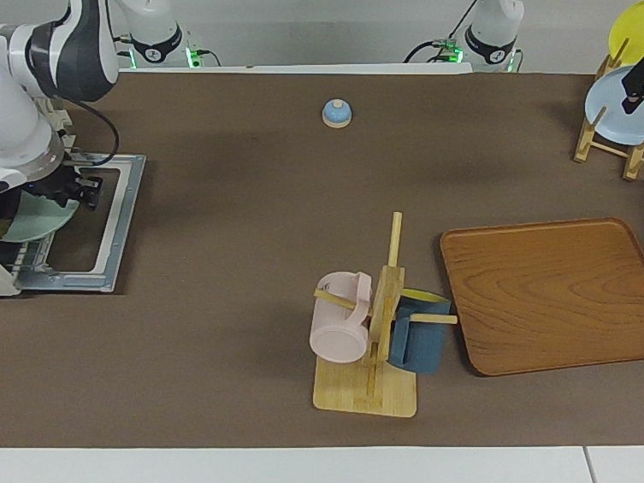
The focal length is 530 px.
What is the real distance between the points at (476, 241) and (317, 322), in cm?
41.6
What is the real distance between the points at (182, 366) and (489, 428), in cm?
48.8
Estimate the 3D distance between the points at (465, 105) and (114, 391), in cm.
90.0
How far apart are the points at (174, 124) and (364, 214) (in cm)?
46.5
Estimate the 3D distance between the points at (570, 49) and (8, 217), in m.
1.970
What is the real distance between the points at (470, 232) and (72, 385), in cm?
72.8
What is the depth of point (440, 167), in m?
1.093
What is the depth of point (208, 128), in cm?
114.1
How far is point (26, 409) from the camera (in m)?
0.807
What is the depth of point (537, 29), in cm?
194.6
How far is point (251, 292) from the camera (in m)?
0.924
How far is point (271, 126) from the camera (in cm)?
114.9
